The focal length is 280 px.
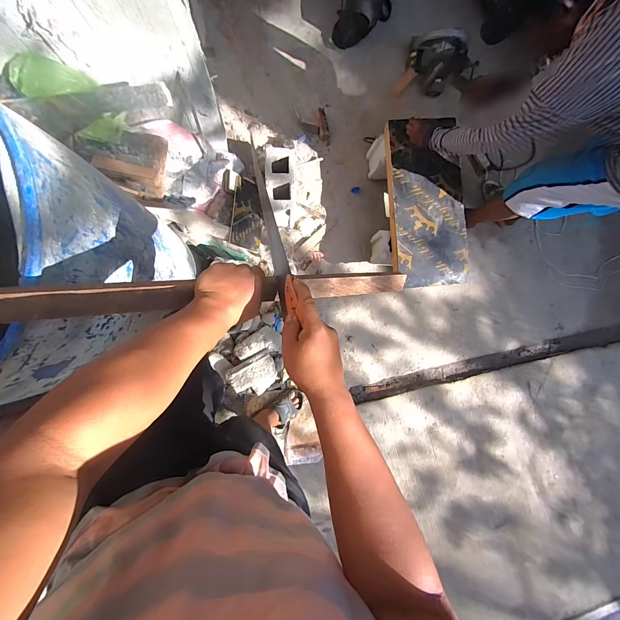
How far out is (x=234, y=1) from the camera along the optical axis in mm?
1334

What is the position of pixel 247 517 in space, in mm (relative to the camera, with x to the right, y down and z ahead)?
(-74, 244, 331)

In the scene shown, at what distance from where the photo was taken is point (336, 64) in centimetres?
143.7

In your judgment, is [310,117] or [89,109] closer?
[89,109]

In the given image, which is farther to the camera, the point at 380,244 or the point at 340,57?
the point at 340,57

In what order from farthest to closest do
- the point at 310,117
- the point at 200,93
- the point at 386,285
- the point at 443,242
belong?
the point at 310,117 > the point at 443,242 > the point at 200,93 > the point at 386,285

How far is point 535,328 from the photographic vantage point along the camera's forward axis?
148.3cm

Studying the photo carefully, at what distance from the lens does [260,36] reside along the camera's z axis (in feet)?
4.462

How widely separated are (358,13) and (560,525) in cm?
266.6

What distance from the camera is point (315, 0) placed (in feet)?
4.569

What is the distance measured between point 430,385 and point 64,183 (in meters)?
1.518

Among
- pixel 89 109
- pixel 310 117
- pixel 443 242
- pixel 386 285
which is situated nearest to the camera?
pixel 386 285

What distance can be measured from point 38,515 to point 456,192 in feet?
4.612

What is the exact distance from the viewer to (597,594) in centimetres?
142.2

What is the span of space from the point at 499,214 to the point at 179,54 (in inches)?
55.66

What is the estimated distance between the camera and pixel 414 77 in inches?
55.21

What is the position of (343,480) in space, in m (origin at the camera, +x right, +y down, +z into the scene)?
(0.038, 0.195, 0.322)

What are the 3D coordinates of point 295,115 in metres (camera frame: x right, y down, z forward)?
(-0.071, -0.933, 1.349)

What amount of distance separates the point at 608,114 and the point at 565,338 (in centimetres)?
119.0

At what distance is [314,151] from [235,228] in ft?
1.838

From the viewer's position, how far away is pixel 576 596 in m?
1.409

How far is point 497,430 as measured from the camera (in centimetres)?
143.1
